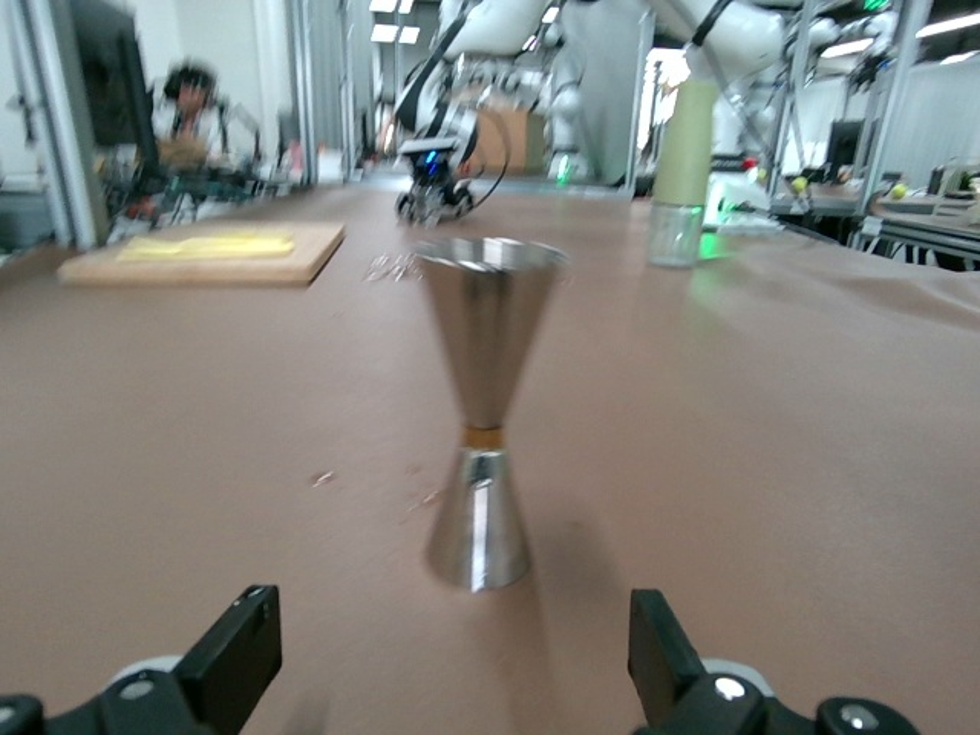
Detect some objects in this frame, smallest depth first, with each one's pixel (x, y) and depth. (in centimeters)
1. silver metal jigger: [489, 297], 17.9 cm
2. yellow cloth: [231, 245], 68.1 cm
3. wooden cutting board: [314, 244], 74.7 cm
4. black monitor: [120, 104], 130.5 cm

